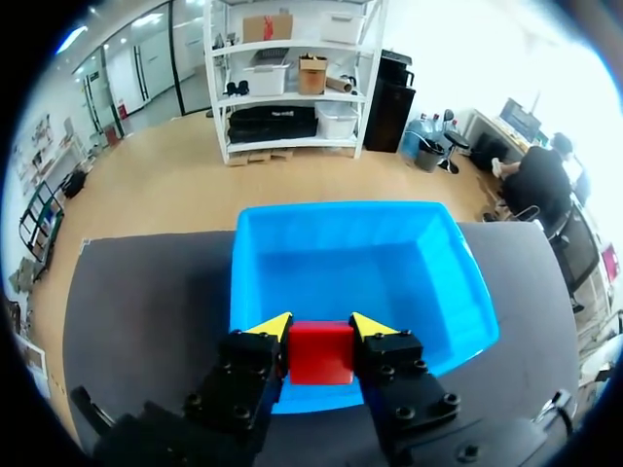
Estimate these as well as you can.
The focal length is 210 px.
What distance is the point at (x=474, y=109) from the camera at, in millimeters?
The depth is 1473 mm.
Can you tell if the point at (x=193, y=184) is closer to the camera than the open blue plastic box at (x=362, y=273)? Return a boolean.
false
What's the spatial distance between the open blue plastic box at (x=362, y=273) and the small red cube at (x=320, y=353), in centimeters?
About 14.5 cm.
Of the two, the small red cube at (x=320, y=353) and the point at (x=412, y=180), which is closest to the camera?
The small red cube at (x=320, y=353) sits closer.
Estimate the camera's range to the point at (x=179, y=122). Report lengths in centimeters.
About 204.8 cm from the camera.
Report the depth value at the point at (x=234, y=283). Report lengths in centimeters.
13.8 cm, roughly.
